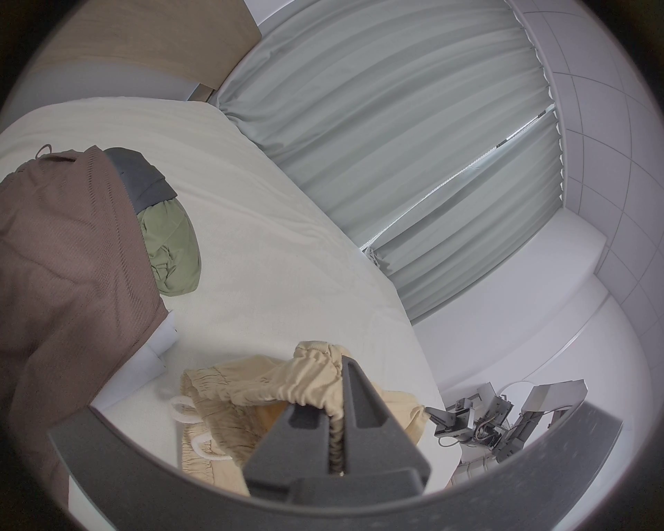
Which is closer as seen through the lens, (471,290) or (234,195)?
(234,195)

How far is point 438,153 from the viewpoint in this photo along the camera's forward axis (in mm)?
967

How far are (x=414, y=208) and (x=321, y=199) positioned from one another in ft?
2.223

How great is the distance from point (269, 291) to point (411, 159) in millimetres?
1173

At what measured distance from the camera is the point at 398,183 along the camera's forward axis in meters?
1.097

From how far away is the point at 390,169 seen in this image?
1.038 m

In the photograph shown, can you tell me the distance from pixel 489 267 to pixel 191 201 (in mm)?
2474

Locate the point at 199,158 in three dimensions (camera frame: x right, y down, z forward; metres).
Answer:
(-0.356, -0.289, 0.368)

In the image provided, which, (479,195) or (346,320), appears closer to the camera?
(346,320)

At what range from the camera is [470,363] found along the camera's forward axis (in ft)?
5.031

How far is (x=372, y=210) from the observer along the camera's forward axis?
1.218m

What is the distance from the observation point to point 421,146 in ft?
3.096

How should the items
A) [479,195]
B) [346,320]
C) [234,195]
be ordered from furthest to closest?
[479,195], [346,320], [234,195]

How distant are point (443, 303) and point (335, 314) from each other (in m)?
1.976

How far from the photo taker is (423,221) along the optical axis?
128.5cm

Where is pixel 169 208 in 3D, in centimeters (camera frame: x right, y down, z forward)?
(-24.0, -8.5, 20.2)

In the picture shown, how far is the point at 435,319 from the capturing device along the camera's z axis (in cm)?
193.1

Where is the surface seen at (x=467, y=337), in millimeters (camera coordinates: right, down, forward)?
(1534, 811, 1637)

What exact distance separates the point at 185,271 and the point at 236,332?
0.360 ft

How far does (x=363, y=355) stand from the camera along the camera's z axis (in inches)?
18.31

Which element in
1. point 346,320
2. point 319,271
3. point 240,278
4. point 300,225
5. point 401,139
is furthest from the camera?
point 401,139

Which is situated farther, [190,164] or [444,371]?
[444,371]

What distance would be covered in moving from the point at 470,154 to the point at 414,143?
1.606ft
